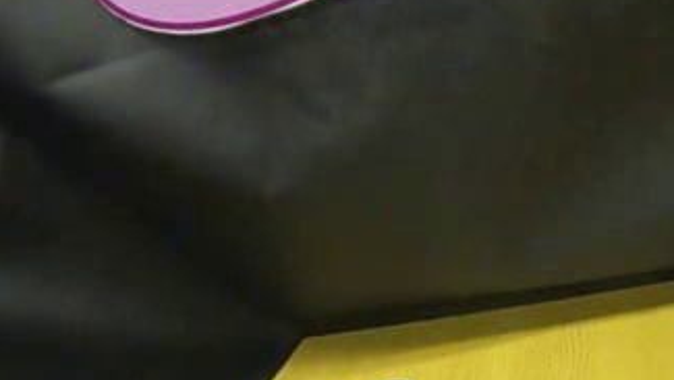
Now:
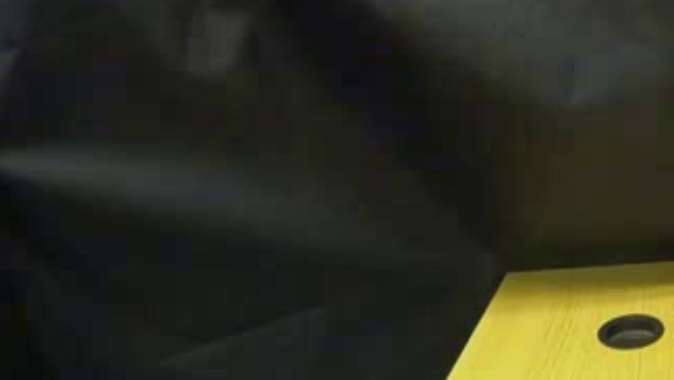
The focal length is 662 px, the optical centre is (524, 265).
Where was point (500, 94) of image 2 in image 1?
[217, 181]
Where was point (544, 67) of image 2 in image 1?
[247, 151]
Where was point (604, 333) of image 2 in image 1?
out of view
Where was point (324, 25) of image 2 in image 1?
[58, 135]
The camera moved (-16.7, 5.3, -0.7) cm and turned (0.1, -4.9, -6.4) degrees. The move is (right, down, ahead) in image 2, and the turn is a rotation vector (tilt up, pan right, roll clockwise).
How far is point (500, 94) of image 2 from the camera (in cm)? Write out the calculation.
In image 1: (217, 181)
Lens distortion: too large to triangulate
Estimated depth ≈ 49.0 cm
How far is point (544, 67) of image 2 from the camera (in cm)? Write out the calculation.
In image 1: (247, 151)
Lens distortion: too large to triangulate
Estimated depth ≈ 47.1 cm
